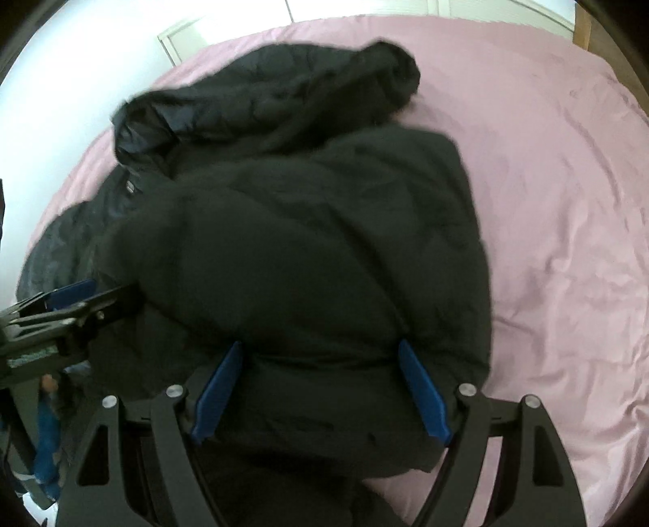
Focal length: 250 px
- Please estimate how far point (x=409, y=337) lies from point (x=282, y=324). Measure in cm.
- approximately 5.6 cm
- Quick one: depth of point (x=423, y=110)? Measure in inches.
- approximately 9.3 in
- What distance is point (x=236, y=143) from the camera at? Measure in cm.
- approximately 23.1 cm
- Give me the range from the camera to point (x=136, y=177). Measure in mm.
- approximately 216 mm
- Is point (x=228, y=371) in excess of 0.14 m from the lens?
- no
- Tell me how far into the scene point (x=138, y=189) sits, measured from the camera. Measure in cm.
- approximately 21.1 cm
